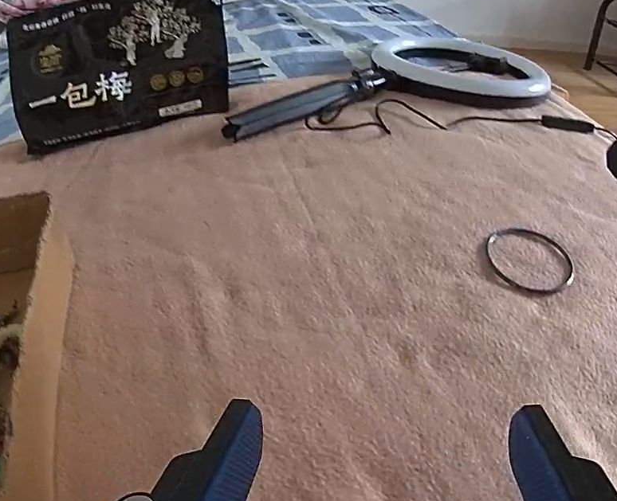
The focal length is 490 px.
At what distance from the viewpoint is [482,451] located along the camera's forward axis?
229mm

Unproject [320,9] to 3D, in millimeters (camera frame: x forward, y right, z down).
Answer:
(1003, 11, -538)

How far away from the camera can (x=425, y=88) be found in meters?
0.565

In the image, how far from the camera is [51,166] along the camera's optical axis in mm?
457

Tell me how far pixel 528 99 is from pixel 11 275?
1.950 feet

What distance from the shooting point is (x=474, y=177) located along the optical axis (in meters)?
0.433

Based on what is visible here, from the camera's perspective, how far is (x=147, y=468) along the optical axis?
22.6cm

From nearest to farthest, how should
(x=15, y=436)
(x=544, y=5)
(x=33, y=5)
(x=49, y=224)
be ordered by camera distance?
(x=15, y=436) < (x=49, y=224) < (x=33, y=5) < (x=544, y=5)

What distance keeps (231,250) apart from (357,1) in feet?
3.133

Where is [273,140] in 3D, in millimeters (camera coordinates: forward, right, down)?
(482, -37, -109)

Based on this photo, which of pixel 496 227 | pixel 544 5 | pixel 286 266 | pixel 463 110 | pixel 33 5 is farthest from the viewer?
pixel 544 5

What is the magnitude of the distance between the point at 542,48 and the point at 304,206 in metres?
2.040

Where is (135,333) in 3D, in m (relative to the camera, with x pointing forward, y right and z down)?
(0.295, -0.111, 0.050)

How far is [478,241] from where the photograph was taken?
0.358 meters

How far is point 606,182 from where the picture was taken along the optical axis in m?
0.429

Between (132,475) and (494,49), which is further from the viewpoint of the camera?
(494,49)

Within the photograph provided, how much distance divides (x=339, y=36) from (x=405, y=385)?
723 mm

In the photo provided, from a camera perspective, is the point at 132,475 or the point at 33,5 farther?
the point at 33,5

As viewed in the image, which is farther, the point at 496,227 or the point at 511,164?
the point at 511,164

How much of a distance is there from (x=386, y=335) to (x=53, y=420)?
205 millimetres

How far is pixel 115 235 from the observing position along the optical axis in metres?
0.370

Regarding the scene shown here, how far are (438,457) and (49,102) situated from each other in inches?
18.79

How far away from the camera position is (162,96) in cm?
49.1
